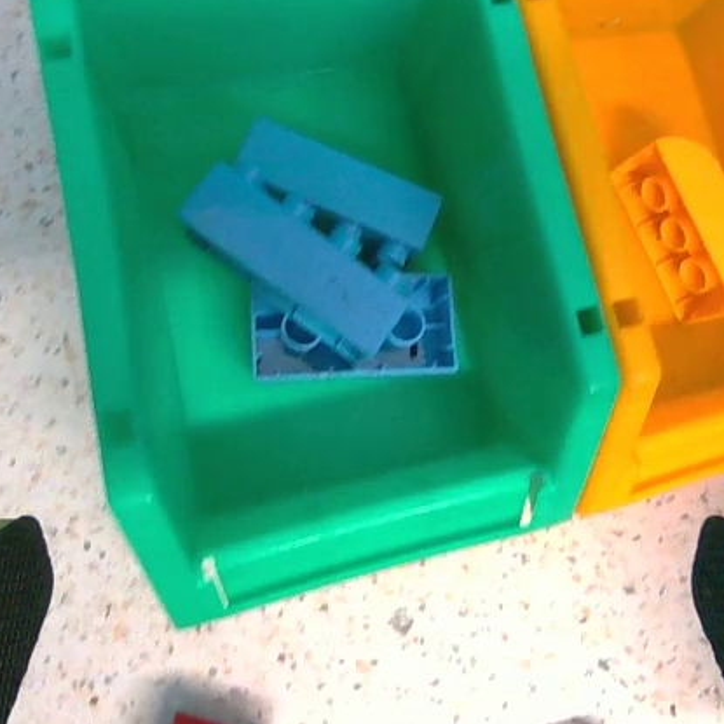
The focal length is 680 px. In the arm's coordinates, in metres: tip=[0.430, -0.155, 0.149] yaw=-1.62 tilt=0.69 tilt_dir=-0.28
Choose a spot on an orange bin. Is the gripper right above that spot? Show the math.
Orange bin: pixel (712, 65)
Going straight down, the gripper lands at: (307, 502)
Error right in the image ≈ 0.150 m
Error up in the image ≈ 0.157 m
Image right, in the arm's axes = (cos(yaw), sin(yaw)) = (cos(-1.62), sin(-1.62)) = (-0.049, -0.999)
Image up, in the arm's axes = (-sin(yaw), cos(yaw)) = (0.999, -0.049)
Move = error right × image right + error up × image up = 0.150 × (-0.049, -0.999) + 0.157 × (0.999, -0.049) = (0.149, -0.158) m
Target = tip + move = (0.430, -0.155) + (0.149, -0.158) = (0.579, -0.313) m
Length of the move = √(0.149² + (-0.158)²) = 0.217 m
Lined up (within 0.02 m)? 0.217 ≥ 0.02, so no
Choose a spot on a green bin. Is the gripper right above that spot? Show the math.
Green bin: pixel (102, 328)
Going straight down, the gripper lands at: (307, 502)
Error right in the image ≈ -0.050 m
Error up in the image ≈ 0.041 m
Image right, in the arm's axes = (cos(yaw), sin(yaw)) = (cos(-1.62), sin(-1.62)) = (-0.049, -0.999)
Image up, in the arm's axes = (-sin(yaw), cos(yaw)) = (0.999, -0.049)
Move = error right × image right + error up × image up = -0.050 × (-0.049, -0.999) + 0.041 × (0.999, -0.049) = (0.043, 0.048) m
Target = tip + move = (0.430, -0.155) + (0.043, 0.048) = (0.473, -0.107) m
Length of the move = √(0.043² + 0.048²) = 0.064 m
Lined up (within 0.02 m)? 0.064 ≥ 0.02, so no
